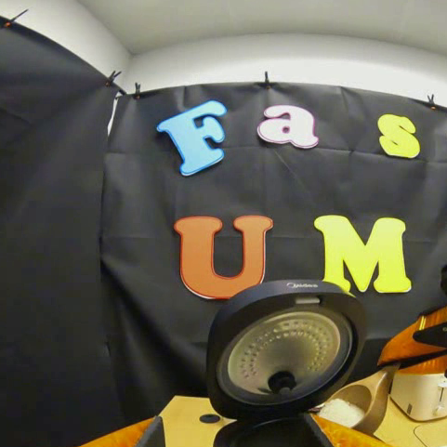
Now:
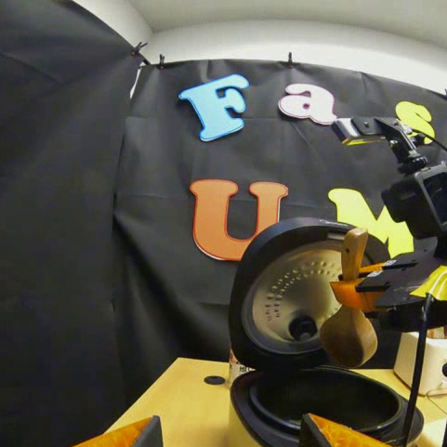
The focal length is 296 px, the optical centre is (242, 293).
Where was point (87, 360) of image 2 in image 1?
[87, 400]
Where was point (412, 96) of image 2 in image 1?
[393, 107]
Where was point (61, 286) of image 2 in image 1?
[55, 332]
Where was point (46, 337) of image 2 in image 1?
[45, 382]
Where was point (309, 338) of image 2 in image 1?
[289, 391]
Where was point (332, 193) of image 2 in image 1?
[318, 221]
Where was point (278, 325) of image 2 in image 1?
[256, 381]
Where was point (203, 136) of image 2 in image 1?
[184, 170]
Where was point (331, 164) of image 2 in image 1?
[315, 189]
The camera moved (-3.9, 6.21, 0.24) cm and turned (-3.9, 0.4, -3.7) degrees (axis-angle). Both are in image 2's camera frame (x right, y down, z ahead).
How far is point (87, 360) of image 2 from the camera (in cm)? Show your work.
In image 1: (87, 400)
Lens distortion: too large to triangulate
Estimated depth ≈ 79.4 cm
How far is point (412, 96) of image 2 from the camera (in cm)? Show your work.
In image 1: (393, 107)
Lens distortion: too large to triangulate
Estimated depth ≈ 79.3 cm
